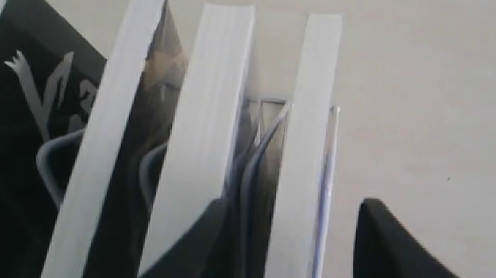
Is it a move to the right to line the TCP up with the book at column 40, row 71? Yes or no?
no
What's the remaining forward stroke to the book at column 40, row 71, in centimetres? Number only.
8.1
